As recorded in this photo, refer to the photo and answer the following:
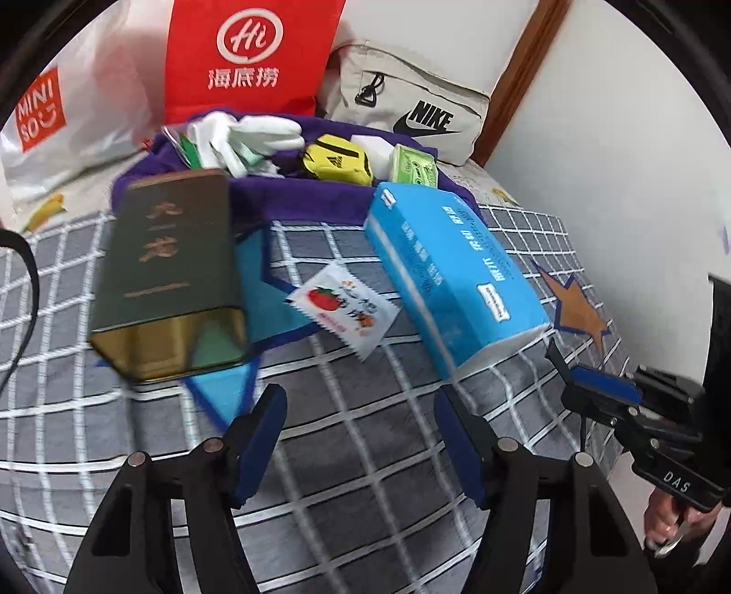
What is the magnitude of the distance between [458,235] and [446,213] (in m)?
0.026

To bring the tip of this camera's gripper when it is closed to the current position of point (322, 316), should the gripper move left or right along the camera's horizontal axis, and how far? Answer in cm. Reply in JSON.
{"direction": "left", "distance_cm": 2.4}

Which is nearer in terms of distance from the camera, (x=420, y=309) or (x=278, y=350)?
(x=278, y=350)

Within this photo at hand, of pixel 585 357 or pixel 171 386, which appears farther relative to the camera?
pixel 585 357

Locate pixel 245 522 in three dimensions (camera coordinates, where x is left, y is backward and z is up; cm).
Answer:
(5.7, -10.3, -10.1)

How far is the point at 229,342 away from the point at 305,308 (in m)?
0.059

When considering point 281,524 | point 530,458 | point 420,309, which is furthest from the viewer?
point 420,309

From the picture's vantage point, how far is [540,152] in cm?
50.1

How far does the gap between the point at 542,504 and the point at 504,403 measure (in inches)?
3.65

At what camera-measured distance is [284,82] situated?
0.891ft

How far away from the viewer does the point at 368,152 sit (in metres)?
0.310

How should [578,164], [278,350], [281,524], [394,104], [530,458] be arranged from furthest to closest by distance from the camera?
[578,164] → [394,104] → [278,350] → [281,524] → [530,458]

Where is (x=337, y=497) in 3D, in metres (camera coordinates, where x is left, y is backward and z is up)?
(0.012, -0.124, -0.093)

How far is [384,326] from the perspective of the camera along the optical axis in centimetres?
19.5

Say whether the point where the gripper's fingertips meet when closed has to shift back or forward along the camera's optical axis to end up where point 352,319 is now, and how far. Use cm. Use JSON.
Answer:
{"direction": "forward", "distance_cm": 5.4}

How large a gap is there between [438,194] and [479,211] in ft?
0.446

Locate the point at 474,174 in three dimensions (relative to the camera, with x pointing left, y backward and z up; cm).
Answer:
(-23.7, -49.3, 29.7)

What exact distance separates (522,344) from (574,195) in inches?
21.68

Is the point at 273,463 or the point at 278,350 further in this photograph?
the point at 278,350

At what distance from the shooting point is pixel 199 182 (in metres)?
0.140

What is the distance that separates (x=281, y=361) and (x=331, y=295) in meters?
0.058

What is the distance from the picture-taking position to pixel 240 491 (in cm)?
6.0

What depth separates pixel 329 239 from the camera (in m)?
0.233

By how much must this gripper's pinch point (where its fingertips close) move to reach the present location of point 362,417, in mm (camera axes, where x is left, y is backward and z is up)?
(-1, -23, -22)

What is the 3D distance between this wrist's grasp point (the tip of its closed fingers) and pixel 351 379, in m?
0.037

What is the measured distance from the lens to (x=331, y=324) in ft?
0.573

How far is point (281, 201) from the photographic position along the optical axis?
0.210 m
